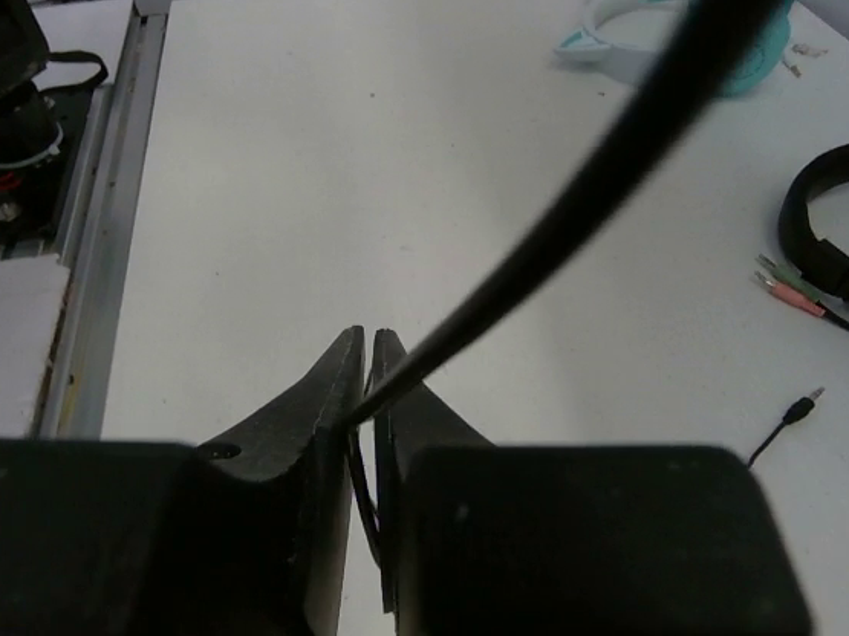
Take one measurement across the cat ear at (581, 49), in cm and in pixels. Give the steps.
Physical span ~ 3.8 cm
Edges: (564, 39), (599, 59)
Span in pixels = sqrt((599 - 564)**2 + (59 - 39)**2) = 40 px
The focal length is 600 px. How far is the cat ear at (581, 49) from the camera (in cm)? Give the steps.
Distance from the camera = focal length * physical span / span in pixels = 600 * 3.8 / 40 = 57.0 cm
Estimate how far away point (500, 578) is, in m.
0.031
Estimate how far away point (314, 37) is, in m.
0.643
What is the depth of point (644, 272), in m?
0.418
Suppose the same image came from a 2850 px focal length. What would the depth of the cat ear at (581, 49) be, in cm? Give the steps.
Distance from the camera = focal length * physical span / span in pixels = 2850 * 3.8 / 40 = 270.8 cm
